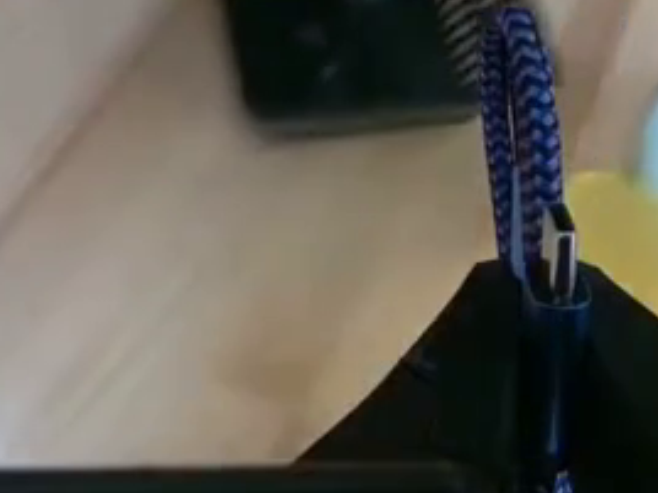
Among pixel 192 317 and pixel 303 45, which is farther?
pixel 303 45

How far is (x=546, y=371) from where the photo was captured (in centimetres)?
8.8

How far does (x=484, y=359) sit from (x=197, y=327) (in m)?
0.206

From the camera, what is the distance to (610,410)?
0.242 feet

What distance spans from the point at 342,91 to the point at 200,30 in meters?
0.058

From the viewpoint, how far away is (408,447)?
0.062 meters

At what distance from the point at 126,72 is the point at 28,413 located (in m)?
0.118

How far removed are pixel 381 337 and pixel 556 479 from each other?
7.63 inches

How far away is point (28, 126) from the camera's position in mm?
285

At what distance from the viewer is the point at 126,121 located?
0.291 metres

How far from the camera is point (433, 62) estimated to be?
0.316 m

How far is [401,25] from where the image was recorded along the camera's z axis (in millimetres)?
318

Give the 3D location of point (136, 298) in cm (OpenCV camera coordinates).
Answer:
(-6.0, 1.6, 27.4)

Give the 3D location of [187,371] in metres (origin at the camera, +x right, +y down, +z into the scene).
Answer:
(-0.043, 0.039, 0.270)

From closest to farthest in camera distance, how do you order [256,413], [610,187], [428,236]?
[610,187] < [256,413] < [428,236]

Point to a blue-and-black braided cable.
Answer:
[516,101]

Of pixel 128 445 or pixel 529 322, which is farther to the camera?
pixel 128 445

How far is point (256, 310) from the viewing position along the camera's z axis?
0.916 feet
